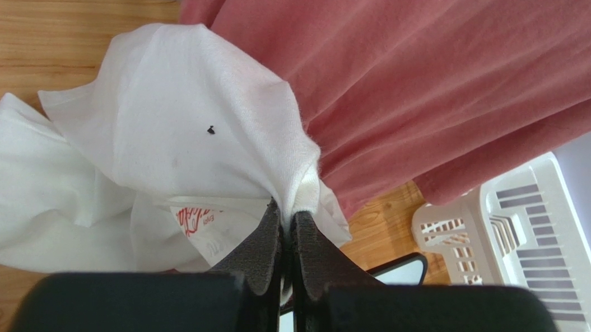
What distance is pixel <461, 68> from the camera at?
[1] 29.4 cm
[2] 17.3 cm
[1] 29.4 cm
What distance is the counter at <3, 50> from the camera at?
[1] 51.7 cm
[2] 76.8 cm
[3] 34.7 cm
[3] 34.7 cm
What distance is the white t-shirt at <171, 125> from the camera at?
[1] 27.1 cm
[2] 43.8 cm
[3] 16.7 cm
[3] 16.7 cm
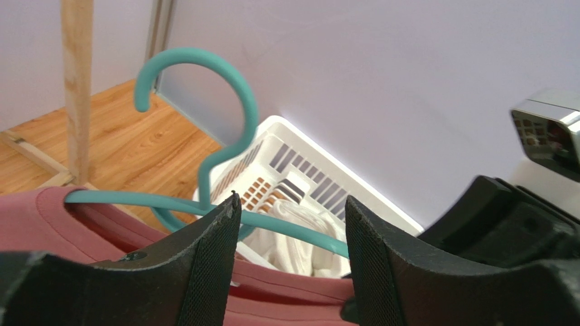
What distance is pixel <50, 98> from the camera at?
[1] 219.9 cm
[2] 84.3 cm
[3] 52.2 cm
[4] 136.2 cm
[3] 52.2 cm
What distance is pixel <55, 147> from the camera at?
[1] 28.0 cm
[2] 91.9 cm
[3] 50.8 cm
[3] 50.8 cm
What distance is pixel <185, 86> from the camera at?
[1] 33.9 cm
[2] 146.4 cm
[3] 16.3 cm
[4] 70.5 cm
[4] 70.5 cm
